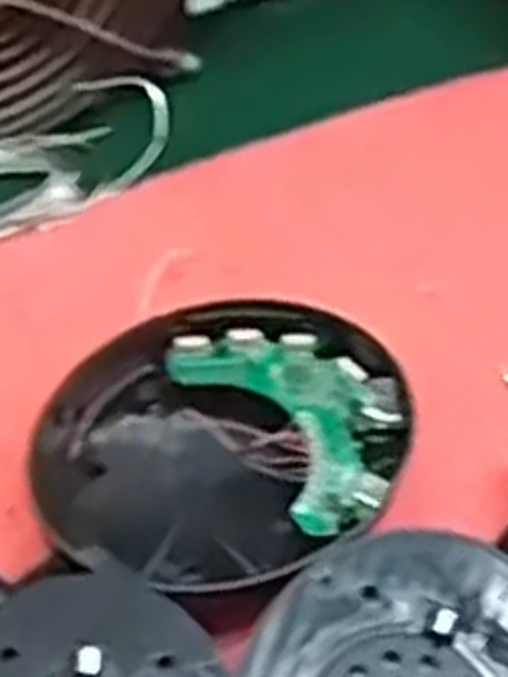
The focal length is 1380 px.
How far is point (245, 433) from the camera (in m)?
0.318
